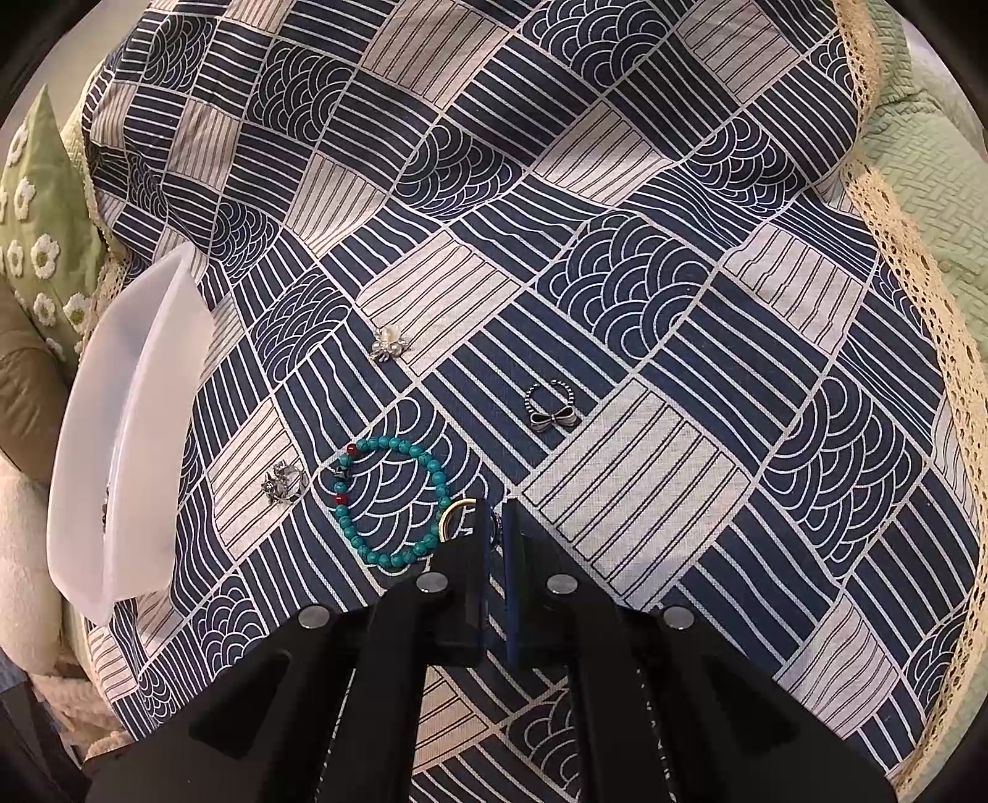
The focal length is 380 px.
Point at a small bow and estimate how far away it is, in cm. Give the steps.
Location: (540, 422)
Edge pixels: (529, 424), (577, 414)
Apparent span = sqrt((577 - 529)^2 + (424 - 414)^2) = 49 px
Actual span: about 2.1 cm
Depth = focal length * actual span / apparent span = 380 * 2.1 / 49 = 16.3 cm
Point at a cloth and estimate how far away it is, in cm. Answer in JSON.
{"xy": [602, 196], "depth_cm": 20.2}
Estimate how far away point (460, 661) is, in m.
0.068
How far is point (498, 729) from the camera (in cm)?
11.9
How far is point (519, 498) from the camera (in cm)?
15.6
